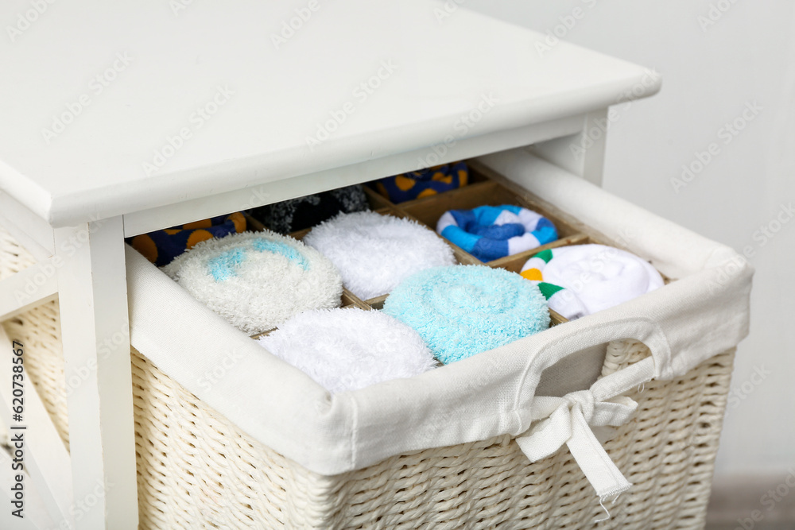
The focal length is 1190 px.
### Roughly how far is the rolled sock near (x=349, y=347) from the fabric bow tie near (x=579, y=435) in the actual scene?
Around 0.117 m.

### What's the depth to the white fabric liner near (x=475, y=378)?
Around 0.526 m.

### Work out how far the fabric bow tie near (x=579, y=435) is from the camera's viewpoint.
Around 0.552 m.

### camera to the rolled sock near (x=349, y=347) distance pls
Around 0.576 m.

### What's the depth of the surface at (x=172, y=162) in this frame?
Around 0.561 m.

### Between the surface at (x=319, y=205) and the light blue rolled sock near (x=467, y=308), what's the distance?
Around 0.156 m.

### camera distance: the light blue rolled sock near (x=467, y=308) less than the wooden compartment grid near (x=472, y=199)?
Yes.

